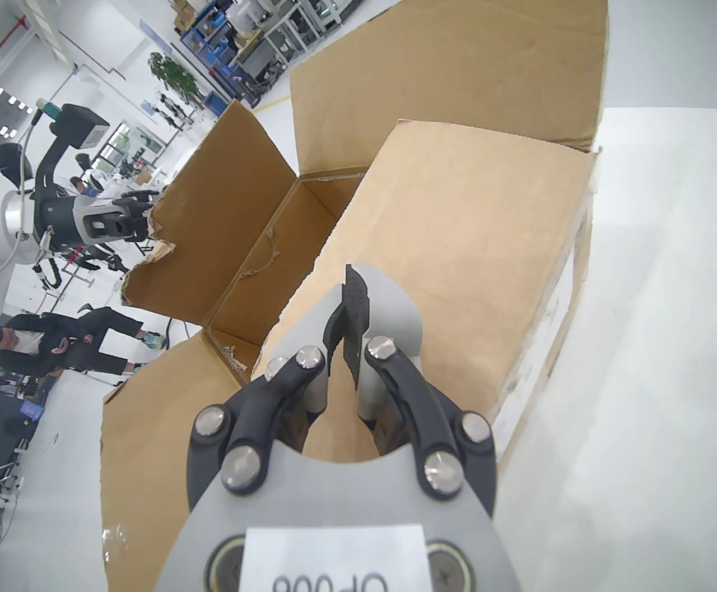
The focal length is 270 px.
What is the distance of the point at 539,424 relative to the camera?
22.1 centimetres

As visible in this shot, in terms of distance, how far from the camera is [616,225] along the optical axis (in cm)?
24.8

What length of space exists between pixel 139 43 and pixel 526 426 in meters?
7.059

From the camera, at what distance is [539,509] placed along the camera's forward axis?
195 mm

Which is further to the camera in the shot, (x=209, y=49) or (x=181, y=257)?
(x=209, y=49)

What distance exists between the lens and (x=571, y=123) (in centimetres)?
14.3

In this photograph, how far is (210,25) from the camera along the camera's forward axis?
3891 mm

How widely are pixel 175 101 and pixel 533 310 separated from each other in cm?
682.9

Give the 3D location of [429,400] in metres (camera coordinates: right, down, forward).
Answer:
(0.022, 0.031, 0.071)

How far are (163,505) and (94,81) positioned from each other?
7.174 meters

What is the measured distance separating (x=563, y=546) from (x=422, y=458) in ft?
0.804

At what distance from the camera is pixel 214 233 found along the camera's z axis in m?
0.288

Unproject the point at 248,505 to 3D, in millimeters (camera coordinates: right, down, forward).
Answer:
(-20, 45, 52)

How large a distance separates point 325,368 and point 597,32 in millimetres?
215

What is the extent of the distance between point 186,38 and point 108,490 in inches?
238.41

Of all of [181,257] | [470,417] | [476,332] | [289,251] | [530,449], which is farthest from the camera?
[289,251]

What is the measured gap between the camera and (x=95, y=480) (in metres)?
1.815

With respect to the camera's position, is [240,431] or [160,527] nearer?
[240,431]

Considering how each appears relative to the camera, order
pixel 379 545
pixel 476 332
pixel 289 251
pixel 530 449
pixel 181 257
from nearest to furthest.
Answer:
pixel 379 545, pixel 476 332, pixel 530 449, pixel 181 257, pixel 289 251

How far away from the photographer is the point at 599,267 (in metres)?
0.243

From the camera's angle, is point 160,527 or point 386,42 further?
point 386,42

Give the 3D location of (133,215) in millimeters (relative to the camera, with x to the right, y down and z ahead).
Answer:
(-239, -76, 289)

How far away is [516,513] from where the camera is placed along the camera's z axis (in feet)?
0.666
